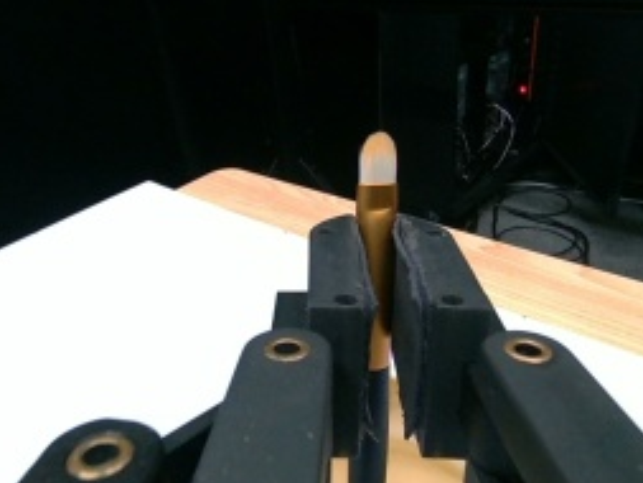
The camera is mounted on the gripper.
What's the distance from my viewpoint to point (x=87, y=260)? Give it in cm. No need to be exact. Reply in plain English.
Point (x=87, y=260) has a depth from the camera of 44cm.
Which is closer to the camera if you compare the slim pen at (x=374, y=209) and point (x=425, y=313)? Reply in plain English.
In the comparison between the slim pen at (x=374, y=209) and point (x=425, y=313), the closer to the camera is point (x=425, y=313).
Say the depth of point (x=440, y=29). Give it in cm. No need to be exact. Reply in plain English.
Point (x=440, y=29) has a depth from the camera of 136cm.
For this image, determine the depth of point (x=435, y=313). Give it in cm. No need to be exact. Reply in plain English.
Point (x=435, y=313) lies at roughly 8cm from the camera.
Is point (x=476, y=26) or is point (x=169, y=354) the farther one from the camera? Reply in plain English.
Ranking point (x=476, y=26) and point (x=169, y=354) by depth, the farther comes out as point (x=476, y=26).
